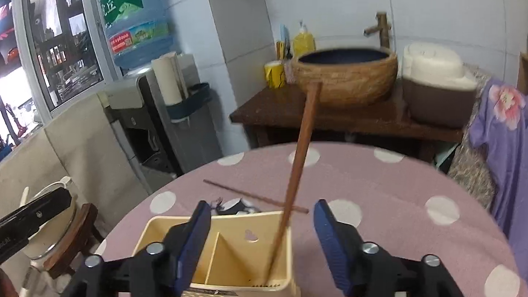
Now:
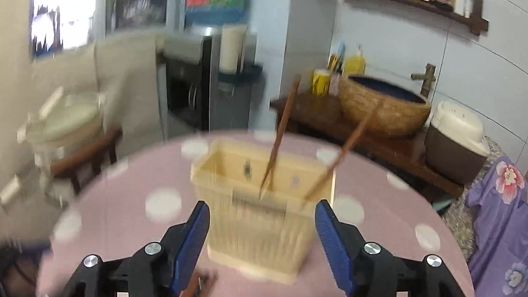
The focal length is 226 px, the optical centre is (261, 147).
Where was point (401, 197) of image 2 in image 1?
[397, 172]
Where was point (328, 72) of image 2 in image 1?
[278, 62]
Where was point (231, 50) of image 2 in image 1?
[169, 80]
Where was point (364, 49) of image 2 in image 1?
[307, 24]
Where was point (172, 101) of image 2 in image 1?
[139, 151]
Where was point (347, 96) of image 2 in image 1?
[304, 81]
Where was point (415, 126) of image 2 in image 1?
[387, 83]
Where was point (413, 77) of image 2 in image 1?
[367, 32]
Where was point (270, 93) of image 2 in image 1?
[227, 106]
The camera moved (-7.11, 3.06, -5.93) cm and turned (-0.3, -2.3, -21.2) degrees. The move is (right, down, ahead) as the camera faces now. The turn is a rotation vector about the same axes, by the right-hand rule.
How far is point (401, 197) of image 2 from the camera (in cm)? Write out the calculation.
Match in image 1: (397, 172)
Lens distortion: too large to triangulate
Depth by eye ~ 43.4 cm
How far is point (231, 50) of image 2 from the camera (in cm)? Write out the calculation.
Match in image 1: (169, 80)
Lens distortion: too large to triangulate
Depth by eye ~ 74.6 cm
